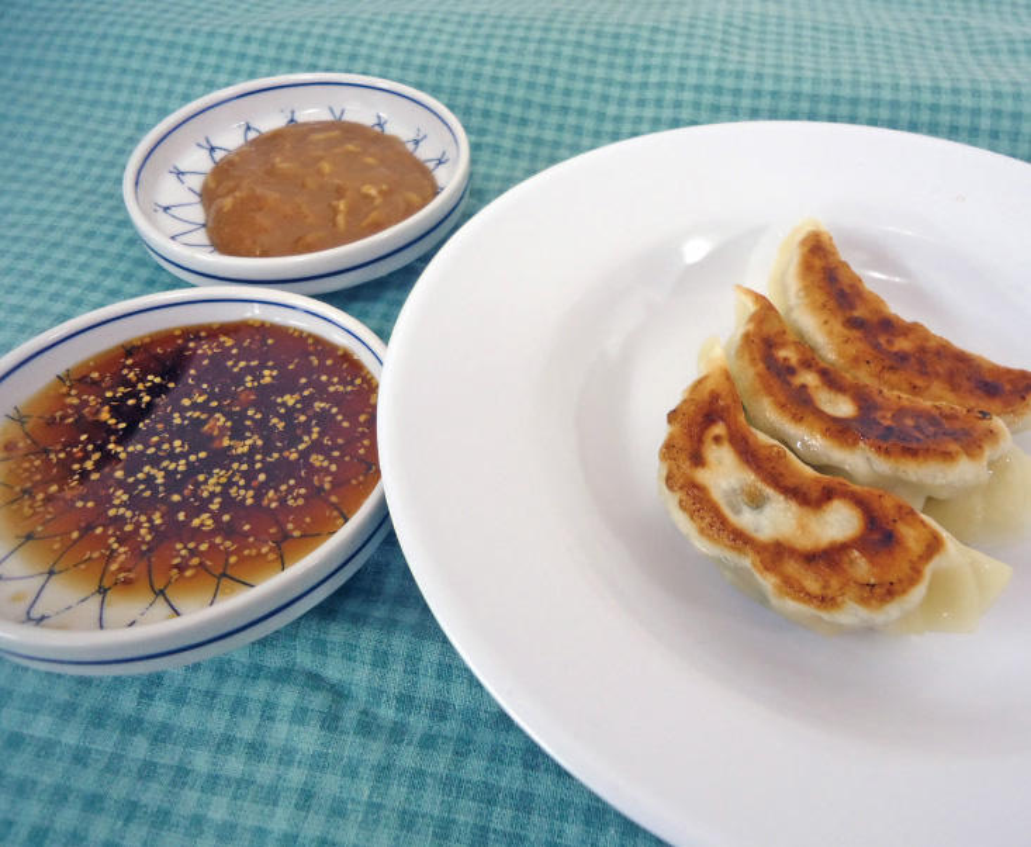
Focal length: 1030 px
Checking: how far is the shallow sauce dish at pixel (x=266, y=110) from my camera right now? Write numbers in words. Thirty-four centimetres.
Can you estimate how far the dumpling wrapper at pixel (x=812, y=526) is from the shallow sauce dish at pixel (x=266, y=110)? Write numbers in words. Twenty-three centimetres.
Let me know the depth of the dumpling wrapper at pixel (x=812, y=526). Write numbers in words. Twenty centimetres.
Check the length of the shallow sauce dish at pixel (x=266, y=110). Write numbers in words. Eleven centimetres.
